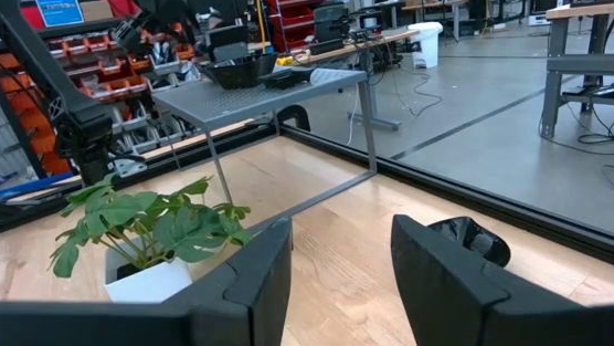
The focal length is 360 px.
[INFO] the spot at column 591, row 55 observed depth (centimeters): 212
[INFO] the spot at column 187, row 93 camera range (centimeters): 57
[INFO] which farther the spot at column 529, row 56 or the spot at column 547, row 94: spot at column 529, row 56
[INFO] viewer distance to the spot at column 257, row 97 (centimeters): 45
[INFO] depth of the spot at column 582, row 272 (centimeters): 31
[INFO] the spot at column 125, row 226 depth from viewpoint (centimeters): 30
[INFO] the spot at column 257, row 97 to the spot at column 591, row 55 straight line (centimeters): 251
